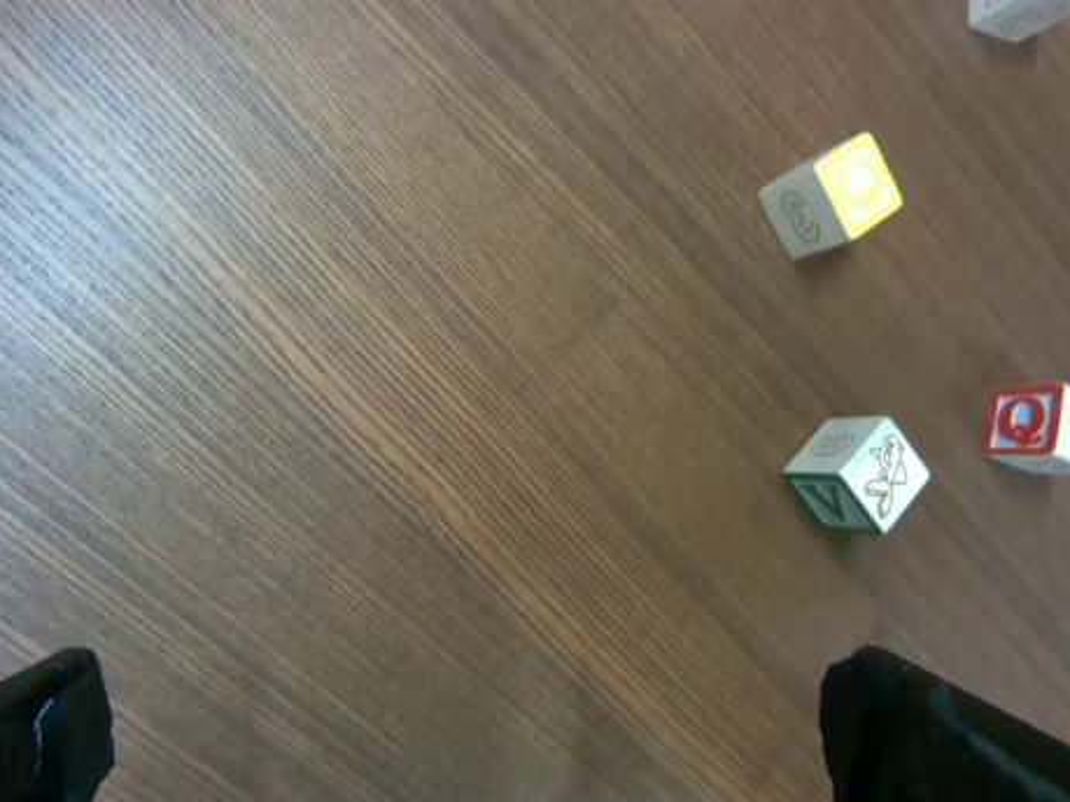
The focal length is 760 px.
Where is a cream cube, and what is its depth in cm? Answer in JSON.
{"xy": [859, 474], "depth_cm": 25.8}
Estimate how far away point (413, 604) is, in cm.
23.7
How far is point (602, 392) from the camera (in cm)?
26.2
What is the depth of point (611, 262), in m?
0.266
